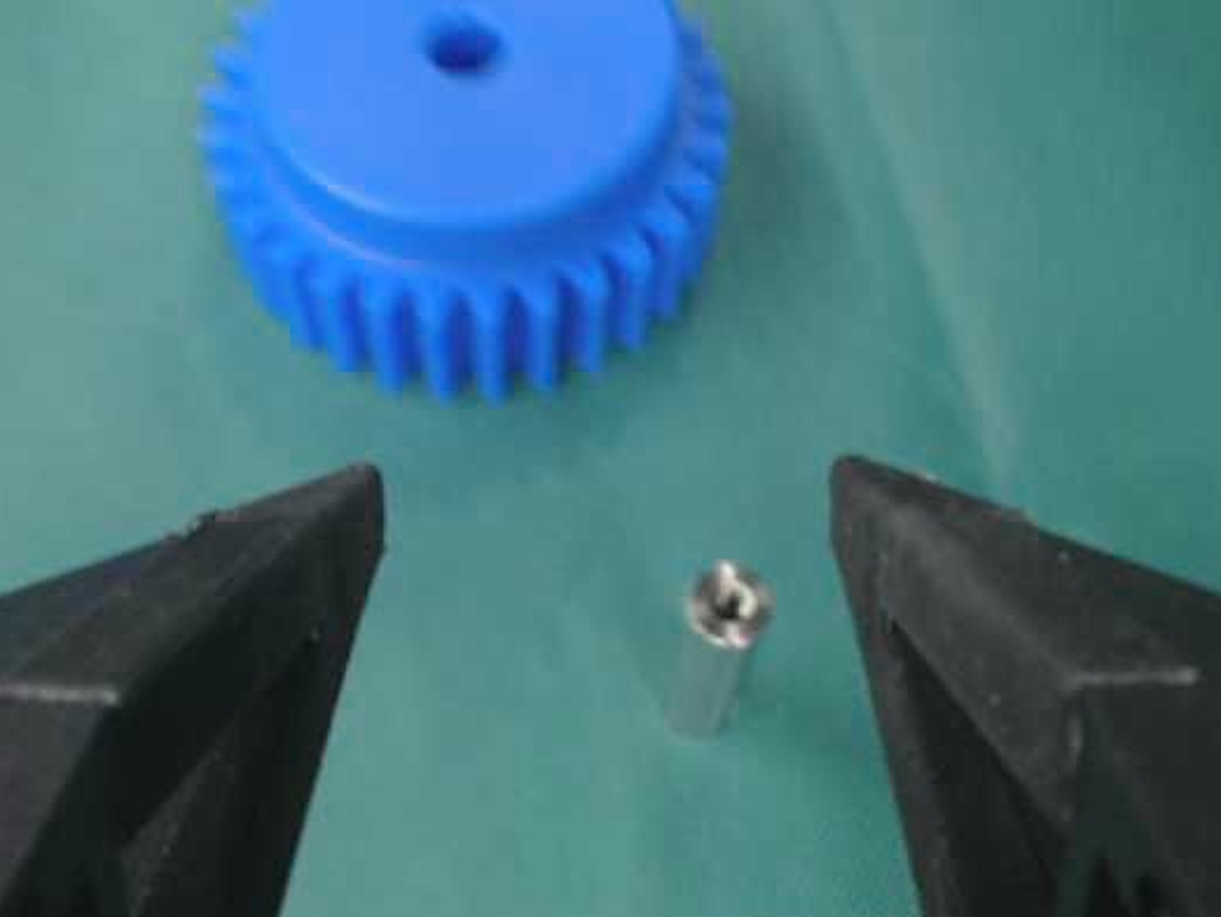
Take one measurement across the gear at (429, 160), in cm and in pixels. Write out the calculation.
Actual span ≈ 9.2 cm
Endpoints: (230, 229), (712, 63)
Apparent span = √((712 - 230)² + (229 - 63)²) = 510 px
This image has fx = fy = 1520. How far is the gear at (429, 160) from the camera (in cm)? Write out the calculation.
Depth = focal length · actual span / apparent span = 1520 · 9.2 / 510 = 27.4 cm
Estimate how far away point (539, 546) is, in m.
0.269
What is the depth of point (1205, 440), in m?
0.279
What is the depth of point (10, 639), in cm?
9.2
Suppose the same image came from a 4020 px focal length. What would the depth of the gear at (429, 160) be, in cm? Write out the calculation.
Depth = focal length · actual span / apparent span = 4020 · 9.2 / 510 = 72.5 cm
